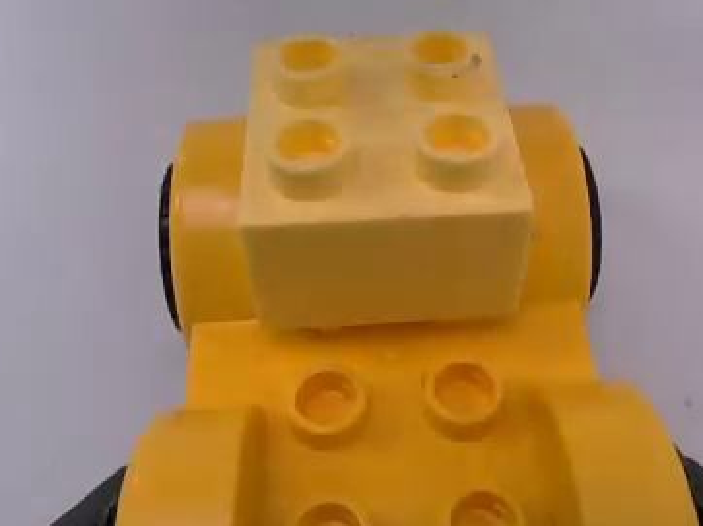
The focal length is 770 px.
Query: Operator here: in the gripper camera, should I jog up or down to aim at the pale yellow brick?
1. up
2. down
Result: 1.
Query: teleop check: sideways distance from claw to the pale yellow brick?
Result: Left 0.3 cm.
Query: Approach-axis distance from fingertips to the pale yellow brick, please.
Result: 0.6 cm.
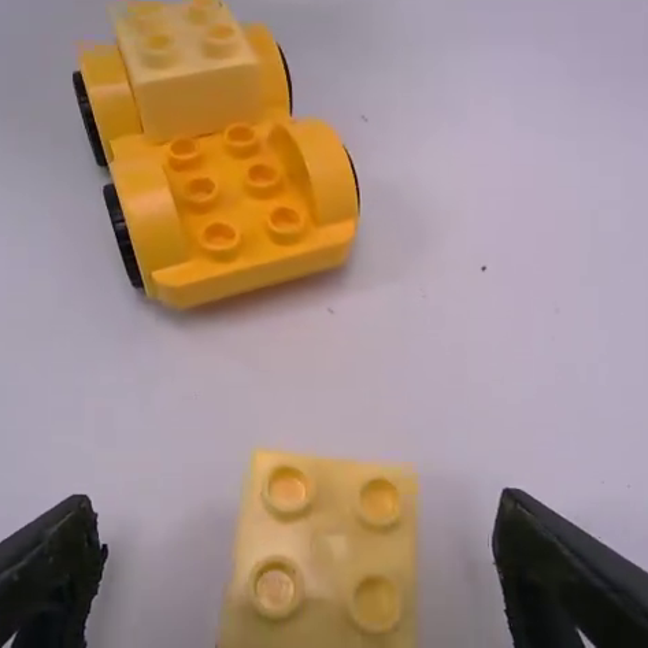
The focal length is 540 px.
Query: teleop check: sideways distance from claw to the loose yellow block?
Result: Right 0.5 cm.
